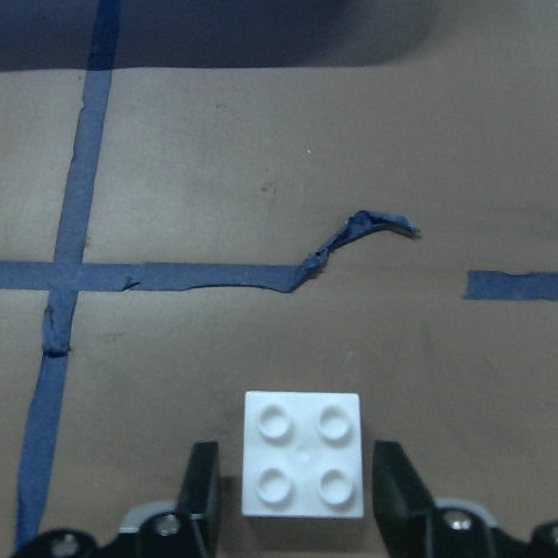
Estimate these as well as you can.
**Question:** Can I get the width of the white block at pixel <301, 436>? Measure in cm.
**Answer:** 3.1 cm

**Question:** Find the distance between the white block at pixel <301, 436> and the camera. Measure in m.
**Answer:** About 0.146 m.

